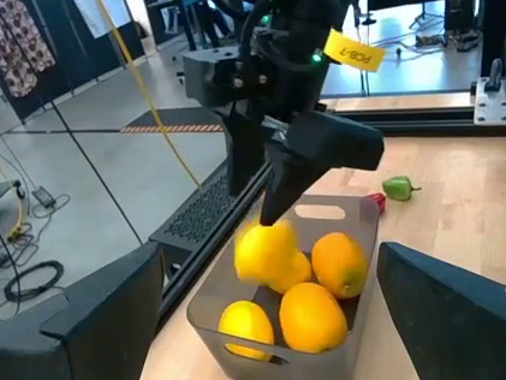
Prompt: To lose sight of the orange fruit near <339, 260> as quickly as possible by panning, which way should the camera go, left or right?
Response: left

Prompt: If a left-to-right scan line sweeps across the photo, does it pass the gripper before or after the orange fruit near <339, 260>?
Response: before

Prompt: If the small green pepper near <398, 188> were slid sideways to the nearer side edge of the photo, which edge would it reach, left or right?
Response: right

